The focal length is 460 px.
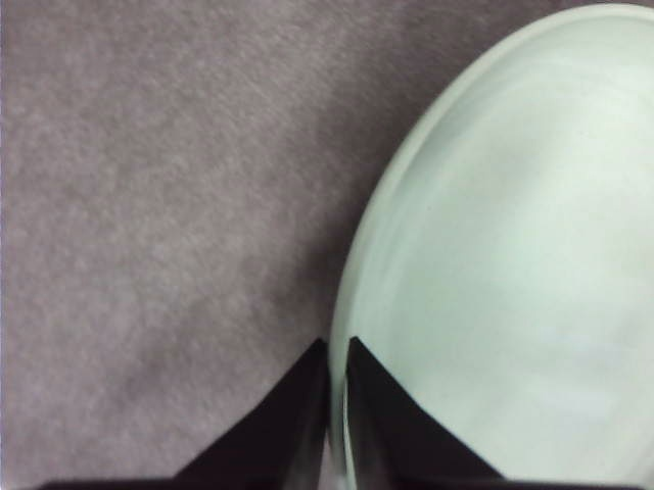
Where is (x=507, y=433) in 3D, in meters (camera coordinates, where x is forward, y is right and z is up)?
(0.163, 0.060, -0.067)

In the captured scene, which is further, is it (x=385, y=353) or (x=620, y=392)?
(x=620, y=392)

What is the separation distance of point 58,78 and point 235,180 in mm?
59

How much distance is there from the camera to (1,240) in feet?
0.45

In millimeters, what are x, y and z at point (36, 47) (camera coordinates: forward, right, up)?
(135, -88, 58)

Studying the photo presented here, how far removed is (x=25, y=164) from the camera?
13.7 centimetres

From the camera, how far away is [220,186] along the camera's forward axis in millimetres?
148

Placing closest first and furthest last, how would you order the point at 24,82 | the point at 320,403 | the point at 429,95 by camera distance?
the point at 320,403 → the point at 24,82 → the point at 429,95

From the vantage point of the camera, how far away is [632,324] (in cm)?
17.4

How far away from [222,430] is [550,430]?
0.12 metres

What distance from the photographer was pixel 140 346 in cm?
14.7

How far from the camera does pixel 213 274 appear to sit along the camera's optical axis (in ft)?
0.49

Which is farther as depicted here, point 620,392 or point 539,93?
point 620,392

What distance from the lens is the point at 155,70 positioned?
143mm

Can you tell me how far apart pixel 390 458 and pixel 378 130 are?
0.11 metres

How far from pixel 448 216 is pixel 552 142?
4.5cm

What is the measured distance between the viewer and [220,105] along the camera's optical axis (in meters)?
0.15

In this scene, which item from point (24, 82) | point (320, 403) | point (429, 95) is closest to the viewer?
point (320, 403)

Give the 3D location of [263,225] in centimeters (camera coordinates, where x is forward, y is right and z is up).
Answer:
(15.0, -2.4, 0.6)

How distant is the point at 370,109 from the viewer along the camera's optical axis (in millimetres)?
154

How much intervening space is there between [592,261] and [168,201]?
148 millimetres

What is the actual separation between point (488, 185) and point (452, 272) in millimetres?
31
